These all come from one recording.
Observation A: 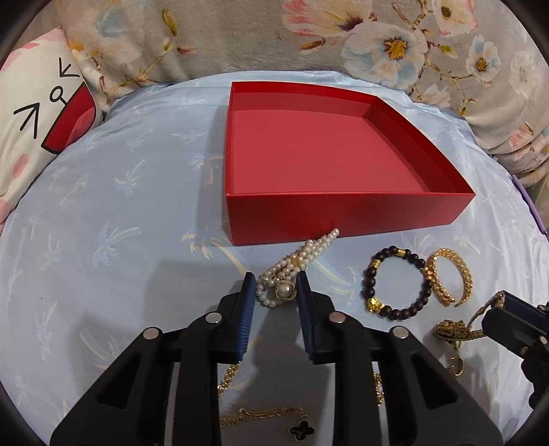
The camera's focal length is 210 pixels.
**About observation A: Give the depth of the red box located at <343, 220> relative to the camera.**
5.4 inches

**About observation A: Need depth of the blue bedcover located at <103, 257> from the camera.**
4.9 inches

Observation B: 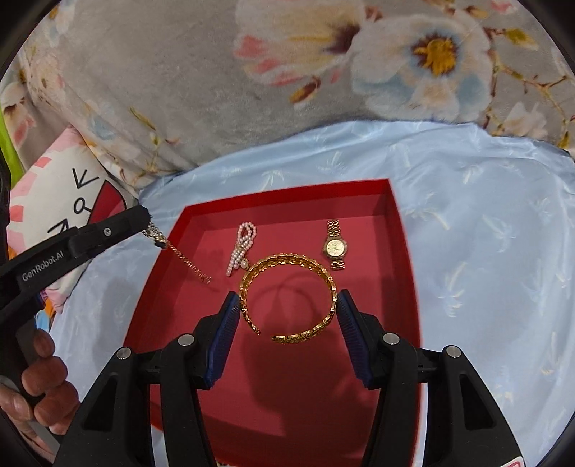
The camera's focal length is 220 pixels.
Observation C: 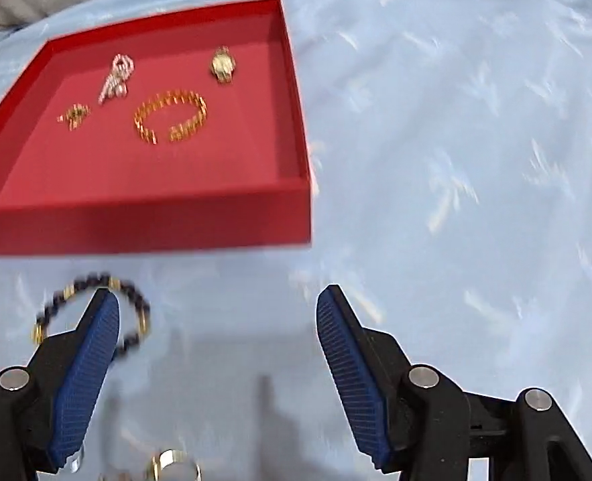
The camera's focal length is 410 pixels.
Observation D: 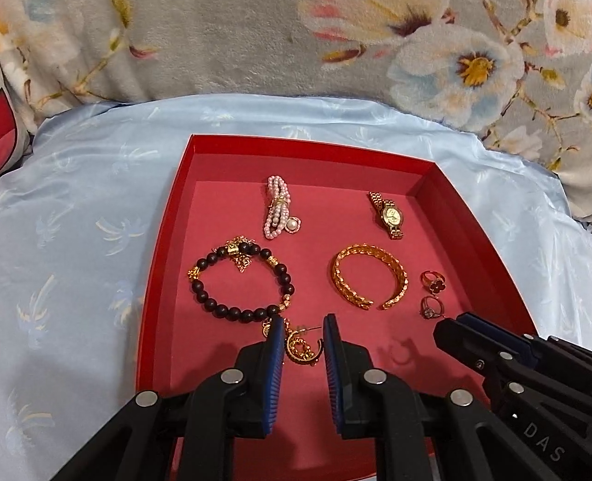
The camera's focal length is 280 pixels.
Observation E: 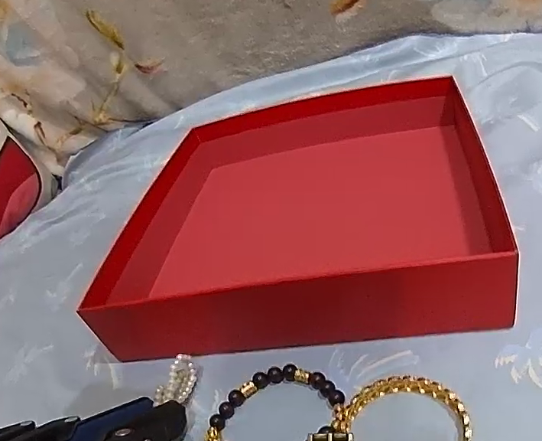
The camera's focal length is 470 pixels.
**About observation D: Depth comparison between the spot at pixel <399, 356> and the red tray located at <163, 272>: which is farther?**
the spot at pixel <399, 356>

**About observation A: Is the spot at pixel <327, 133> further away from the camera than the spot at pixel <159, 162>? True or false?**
true

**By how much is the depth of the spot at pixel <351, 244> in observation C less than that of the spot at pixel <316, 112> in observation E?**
7.4 inches

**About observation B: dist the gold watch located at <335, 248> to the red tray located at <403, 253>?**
2.7 inches

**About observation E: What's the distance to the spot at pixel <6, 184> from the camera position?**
23.7 inches

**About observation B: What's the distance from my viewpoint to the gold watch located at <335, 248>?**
8.1 inches

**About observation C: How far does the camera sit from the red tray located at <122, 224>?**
8.1 inches

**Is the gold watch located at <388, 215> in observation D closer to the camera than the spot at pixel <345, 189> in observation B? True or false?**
false

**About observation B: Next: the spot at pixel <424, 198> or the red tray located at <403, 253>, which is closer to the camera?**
the red tray located at <403, 253>

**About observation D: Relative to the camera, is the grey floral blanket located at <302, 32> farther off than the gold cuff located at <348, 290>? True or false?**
true

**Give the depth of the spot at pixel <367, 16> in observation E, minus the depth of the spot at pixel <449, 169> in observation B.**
11.7 inches

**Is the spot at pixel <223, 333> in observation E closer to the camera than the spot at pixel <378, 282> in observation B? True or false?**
false

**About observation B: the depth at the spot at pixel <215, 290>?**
8.9 inches

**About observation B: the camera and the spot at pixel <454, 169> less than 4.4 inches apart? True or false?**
false

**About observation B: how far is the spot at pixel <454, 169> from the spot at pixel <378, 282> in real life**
6.7 inches

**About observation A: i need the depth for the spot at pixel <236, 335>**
2.7 inches

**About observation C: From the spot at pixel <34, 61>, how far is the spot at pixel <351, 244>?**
13.0 inches

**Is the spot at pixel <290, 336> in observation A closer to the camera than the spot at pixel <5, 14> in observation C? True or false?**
true

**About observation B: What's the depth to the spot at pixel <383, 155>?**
9.3 inches

